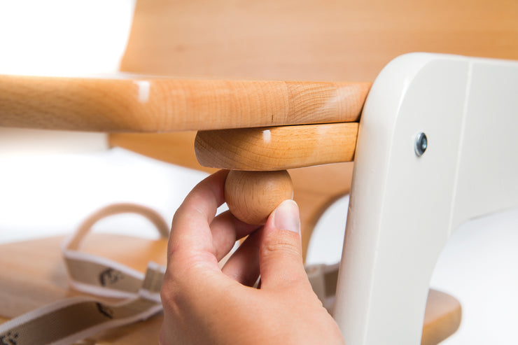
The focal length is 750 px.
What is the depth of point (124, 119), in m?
0.300
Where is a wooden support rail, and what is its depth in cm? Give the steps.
Location: (276, 146)
Opposite edges: (194, 150), (355, 142)
Apparent span = sqrt((355 - 194)^2 + (150 - 142)^2) = 161 px
Physical span: about 7.9 cm
Depth = focal length * physical span / apparent span = 750 * 7.9 / 161 = 36.8 cm
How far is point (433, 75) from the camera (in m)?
0.394
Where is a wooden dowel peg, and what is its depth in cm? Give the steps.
Location: (256, 194)
Opposite edges: (226, 201), (292, 184)
Apparent span = sqrt((292 - 226)^2 + (201 - 184)^2) = 68 px
Physical span: about 3.6 cm
Depth = focal length * physical span / apparent span = 750 * 3.6 / 68 = 39.7 cm
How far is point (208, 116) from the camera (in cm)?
32.1
